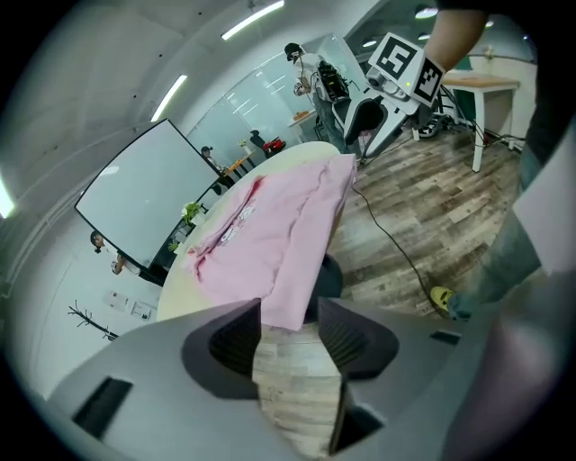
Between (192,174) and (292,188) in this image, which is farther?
(192,174)

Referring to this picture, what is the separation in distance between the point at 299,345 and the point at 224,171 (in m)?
3.371

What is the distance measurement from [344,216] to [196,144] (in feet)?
14.579

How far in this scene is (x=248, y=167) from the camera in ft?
11.395

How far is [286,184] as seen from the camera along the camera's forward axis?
1.034 ft

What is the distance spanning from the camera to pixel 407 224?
0.761m

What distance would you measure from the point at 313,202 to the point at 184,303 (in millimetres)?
394

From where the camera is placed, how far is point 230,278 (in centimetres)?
22.3

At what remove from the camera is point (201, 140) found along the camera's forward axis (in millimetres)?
3046

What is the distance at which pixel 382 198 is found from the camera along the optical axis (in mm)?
1007

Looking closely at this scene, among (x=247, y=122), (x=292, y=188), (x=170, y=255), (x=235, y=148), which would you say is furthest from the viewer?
(x=235, y=148)

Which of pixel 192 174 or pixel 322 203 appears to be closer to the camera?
pixel 322 203

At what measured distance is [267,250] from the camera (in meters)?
0.208

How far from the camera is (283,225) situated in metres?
0.224

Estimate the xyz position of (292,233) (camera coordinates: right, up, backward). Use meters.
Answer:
(0.006, -0.002, -0.193)

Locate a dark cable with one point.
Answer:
[397, 245]

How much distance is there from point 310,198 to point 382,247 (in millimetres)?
825

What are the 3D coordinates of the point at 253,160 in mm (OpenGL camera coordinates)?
(-1010, 2036, -3541)
